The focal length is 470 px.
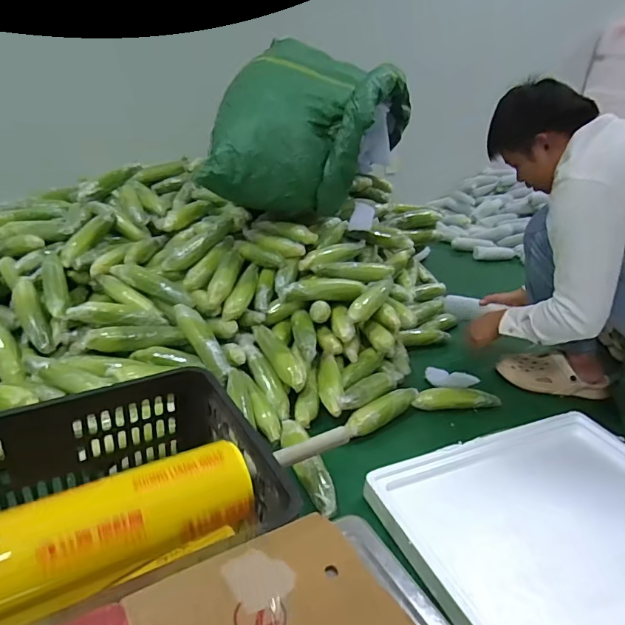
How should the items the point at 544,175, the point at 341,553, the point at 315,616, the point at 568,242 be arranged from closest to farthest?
the point at 315,616 → the point at 341,553 → the point at 568,242 → the point at 544,175

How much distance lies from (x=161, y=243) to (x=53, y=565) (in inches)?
40.85

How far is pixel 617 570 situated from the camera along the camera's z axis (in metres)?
0.75

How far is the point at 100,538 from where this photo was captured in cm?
45.6

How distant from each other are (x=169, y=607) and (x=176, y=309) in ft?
2.72

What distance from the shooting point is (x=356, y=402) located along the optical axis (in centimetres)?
102.2

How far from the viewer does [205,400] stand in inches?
28.52

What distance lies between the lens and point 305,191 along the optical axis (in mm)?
1239

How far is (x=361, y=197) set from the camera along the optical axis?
5.135ft

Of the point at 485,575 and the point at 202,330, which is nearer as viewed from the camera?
the point at 485,575

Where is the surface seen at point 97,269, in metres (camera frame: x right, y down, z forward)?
(-0.554, -0.111, 1.204)

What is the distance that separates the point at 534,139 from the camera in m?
1.07

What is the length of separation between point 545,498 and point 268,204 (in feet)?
2.99

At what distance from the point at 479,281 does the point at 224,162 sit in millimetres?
1242

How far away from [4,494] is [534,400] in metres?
1.15

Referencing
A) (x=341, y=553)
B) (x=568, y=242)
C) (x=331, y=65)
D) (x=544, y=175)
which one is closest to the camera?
(x=341, y=553)

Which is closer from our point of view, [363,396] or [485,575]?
[485,575]

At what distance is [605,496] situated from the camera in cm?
87.0

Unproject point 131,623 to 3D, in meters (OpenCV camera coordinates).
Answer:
(-0.142, 0.244, 0.368)

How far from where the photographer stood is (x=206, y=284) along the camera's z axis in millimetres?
1217

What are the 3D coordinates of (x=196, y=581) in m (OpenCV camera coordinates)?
(-0.100, 0.232, 0.404)

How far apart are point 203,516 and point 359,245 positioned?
3.106 feet
